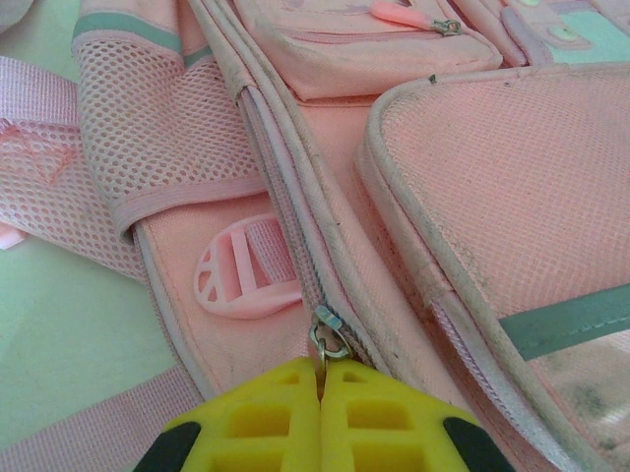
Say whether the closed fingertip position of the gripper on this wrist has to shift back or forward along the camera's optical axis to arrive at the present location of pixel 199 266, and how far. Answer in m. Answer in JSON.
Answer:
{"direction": "forward", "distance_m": 0.039}

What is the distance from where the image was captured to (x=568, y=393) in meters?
0.087

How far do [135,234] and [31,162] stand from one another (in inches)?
2.52

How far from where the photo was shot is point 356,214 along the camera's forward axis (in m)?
0.115

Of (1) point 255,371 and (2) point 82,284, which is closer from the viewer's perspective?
(1) point 255,371

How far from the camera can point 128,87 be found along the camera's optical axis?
15.1 centimetres

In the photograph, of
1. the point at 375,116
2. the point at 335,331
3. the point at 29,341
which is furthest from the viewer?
the point at 29,341

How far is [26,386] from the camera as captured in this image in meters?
0.147

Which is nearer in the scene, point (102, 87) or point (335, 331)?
point (335, 331)

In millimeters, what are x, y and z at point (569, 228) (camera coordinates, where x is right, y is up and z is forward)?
(75, 2, 113)

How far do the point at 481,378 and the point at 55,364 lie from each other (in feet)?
0.510

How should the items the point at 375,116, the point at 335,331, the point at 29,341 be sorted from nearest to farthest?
the point at 335,331 → the point at 375,116 → the point at 29,341

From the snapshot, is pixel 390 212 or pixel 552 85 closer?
pixel 390 212

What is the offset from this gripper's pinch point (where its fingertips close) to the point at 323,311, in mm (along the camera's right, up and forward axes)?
(0, 17, 0)

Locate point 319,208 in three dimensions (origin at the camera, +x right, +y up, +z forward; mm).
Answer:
(1, 7, 105)

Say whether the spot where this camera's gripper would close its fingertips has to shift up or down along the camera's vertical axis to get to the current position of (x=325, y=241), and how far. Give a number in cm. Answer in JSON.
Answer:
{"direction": "up", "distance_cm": 3.3}

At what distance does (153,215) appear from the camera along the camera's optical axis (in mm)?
139

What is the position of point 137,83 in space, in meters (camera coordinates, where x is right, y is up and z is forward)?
(-0.071, 0.061, 0.153)

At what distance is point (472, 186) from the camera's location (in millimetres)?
116

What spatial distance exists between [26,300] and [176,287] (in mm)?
78

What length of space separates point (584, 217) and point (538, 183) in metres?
0.016

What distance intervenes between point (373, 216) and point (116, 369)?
119mm

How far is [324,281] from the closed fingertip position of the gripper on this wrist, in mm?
24

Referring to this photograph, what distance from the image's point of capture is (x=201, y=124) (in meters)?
0.152

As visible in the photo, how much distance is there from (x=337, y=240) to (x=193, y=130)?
8.4 centimetres

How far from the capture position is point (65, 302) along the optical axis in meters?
0.161

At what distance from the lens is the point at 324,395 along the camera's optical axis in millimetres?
72
